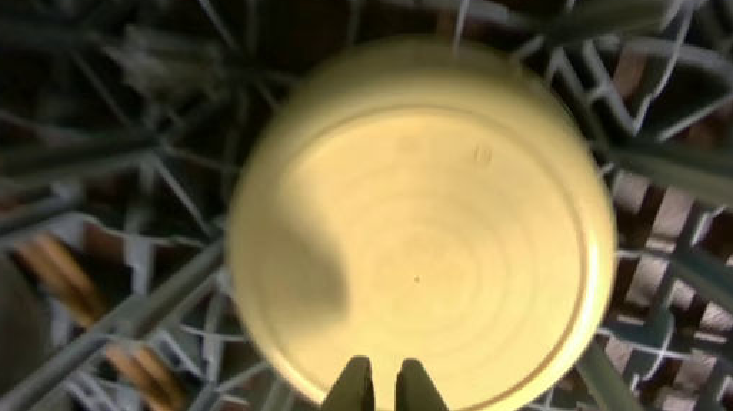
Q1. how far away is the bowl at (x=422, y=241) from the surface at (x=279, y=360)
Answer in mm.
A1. From the surface at (x=279, y=360) to the bowl at (x=422, y=241) it is 49 mm.

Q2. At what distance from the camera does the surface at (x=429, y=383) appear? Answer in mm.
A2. The camera sees the surface at (x=429, y=383) at a depth of 78 mm.

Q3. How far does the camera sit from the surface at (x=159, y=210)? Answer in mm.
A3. The picture puts the surface at (x=159, y=210) at a depth of 201 mm.

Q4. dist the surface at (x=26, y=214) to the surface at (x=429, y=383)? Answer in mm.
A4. distance from the surface at (x=26, y=214) to the surface at (x=429, y=383) is roughly 185 mm

